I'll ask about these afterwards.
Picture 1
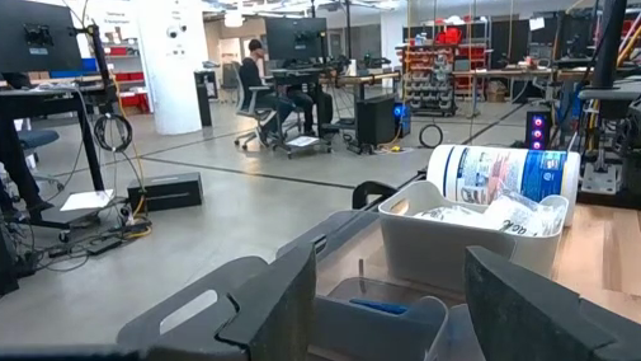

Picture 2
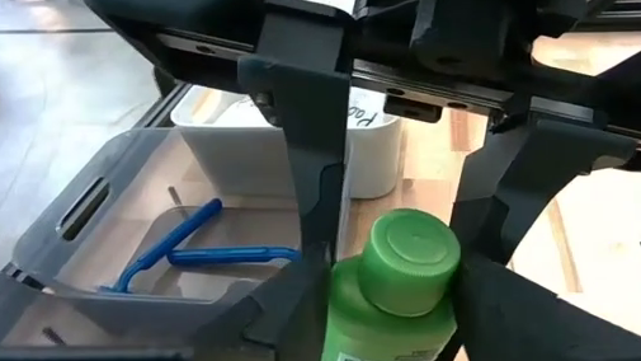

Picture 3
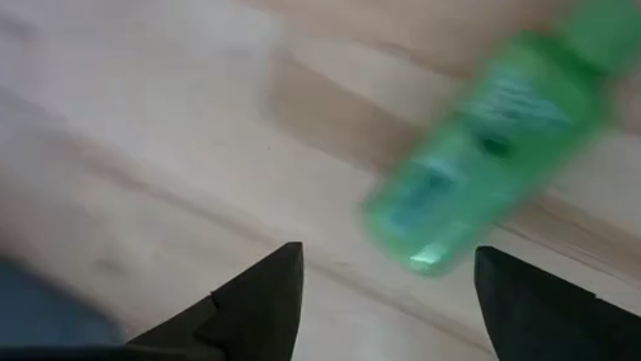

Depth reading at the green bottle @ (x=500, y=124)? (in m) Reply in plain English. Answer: The camera depth at the green bottle @ (x=500, y=124) is 0.11 m.
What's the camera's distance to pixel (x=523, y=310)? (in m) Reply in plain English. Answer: Along the camera's viewing axis, pixel (x=523, y=310) is 0.08 m out.
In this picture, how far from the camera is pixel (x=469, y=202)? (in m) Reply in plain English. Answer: The camera's distance to pixel (x=469, y=202) comes out to 0.11 m.
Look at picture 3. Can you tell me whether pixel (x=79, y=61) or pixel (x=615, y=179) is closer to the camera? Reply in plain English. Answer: Pixel (x=79, y=61) and pixel (x=615, y=179) differ in depth, and the closer of them is pixel (x=615, y=179).
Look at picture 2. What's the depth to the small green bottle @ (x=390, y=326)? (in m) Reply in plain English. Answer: The distance between the lens and the small green bottle @ (x=390, y=326) is 0.10 m.
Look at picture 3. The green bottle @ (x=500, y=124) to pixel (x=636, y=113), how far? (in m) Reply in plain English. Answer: Going straight from the green bottle @ (x=500, y=124) to pixel (x=636, y=113) covers 0.04 m.
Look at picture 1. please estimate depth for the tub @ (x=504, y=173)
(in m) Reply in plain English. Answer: The tub @ (x=504, y=173) has a depth from the camera of 0.42 m.
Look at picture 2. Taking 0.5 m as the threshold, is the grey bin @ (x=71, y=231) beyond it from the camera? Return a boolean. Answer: false
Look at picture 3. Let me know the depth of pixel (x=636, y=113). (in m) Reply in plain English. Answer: Pixel (x=636, y=113) is at a depth of 0.11 m.
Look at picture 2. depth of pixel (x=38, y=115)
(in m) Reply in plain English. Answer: In camera coordinates, pixel (x=38, y=115) has a depth of 2.40 m.
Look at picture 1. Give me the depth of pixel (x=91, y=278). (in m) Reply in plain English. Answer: Pixel (x=91, y=278) has a depth from the camera of 1.93 m.
